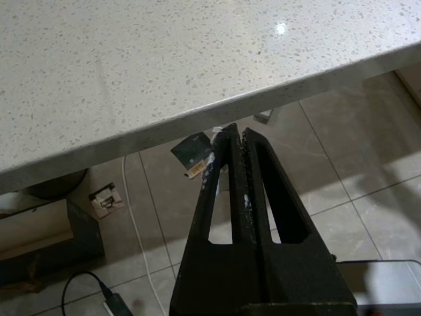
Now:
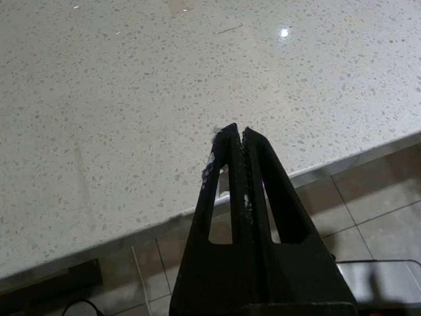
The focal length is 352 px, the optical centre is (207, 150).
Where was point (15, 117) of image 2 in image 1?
[41, 35]
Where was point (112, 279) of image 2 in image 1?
[114, 252]
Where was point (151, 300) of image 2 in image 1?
[152, 272]
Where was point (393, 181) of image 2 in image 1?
[386, 161]
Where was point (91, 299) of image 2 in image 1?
[94, 270]
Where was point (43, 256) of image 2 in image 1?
[69, 145]
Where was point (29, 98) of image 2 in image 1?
[53, 21]
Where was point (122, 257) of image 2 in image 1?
[124, 231]
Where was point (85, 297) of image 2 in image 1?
[88, 269]
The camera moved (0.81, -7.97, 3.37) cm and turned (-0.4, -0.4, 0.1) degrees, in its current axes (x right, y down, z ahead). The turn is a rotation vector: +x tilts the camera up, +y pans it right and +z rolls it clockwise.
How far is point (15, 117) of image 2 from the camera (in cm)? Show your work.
Match in image 1: (41, 35)
Lens distortion: small
Without the rotation = (41, 35) rotated by (0.4, 0.4, -0.1) degrees = (43, 33)
Parallax in y = 33 - 117 = -84 px
Pixels from centre = 33 - 150 = -117 px
Depth = (focal length · move down - pixels from centre · move ahead) / parallax = (352 · (-7.97) - (-117) · 3.37) / (-84) = (-2805.44 - (-394.29)) / (-84) = -2411.15 / (-84) = 28.7 cm
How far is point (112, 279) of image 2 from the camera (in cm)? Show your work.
Match in image 1: (114, 252)
Lens distortion: small
Without the rotation = (114, 252) rotated by (0.4, 0.4, -0.1) degrees = (117, 249)
Parallax in y = 249 - 279 = -30 px
Pixels from centre = 249 - 150 = 99 px
Depth = (focal length · move down - pixels from centre · move ahead) / parallax = (352 · (-7.97) - 99 · 3.37) / (-30) = (-2805.44 - 333.63) / (-30) = -3139.07 / (-30) = 104.6 cm
